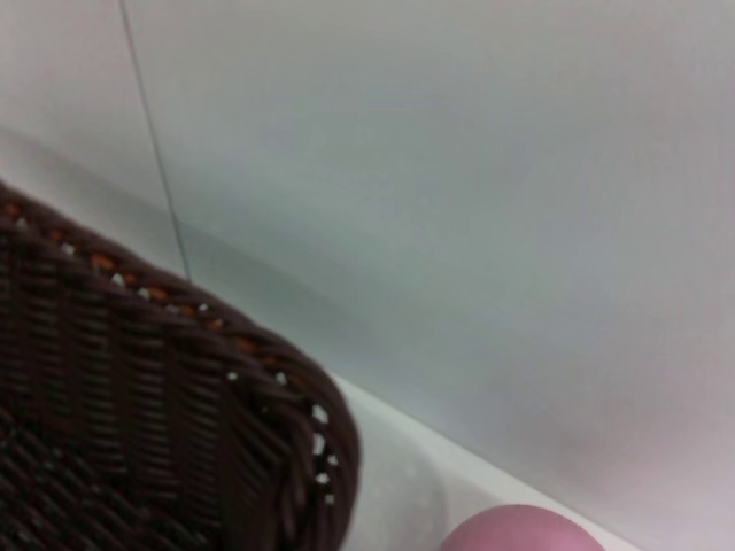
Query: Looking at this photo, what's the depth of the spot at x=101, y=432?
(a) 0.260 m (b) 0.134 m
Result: a
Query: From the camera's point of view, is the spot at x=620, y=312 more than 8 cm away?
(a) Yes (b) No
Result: a
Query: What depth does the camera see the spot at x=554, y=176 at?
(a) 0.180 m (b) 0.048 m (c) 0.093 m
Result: a
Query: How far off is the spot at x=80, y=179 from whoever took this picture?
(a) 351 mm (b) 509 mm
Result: a
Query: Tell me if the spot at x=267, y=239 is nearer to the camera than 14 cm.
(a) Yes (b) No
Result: b
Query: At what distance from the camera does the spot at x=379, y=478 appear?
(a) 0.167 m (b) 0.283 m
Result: b
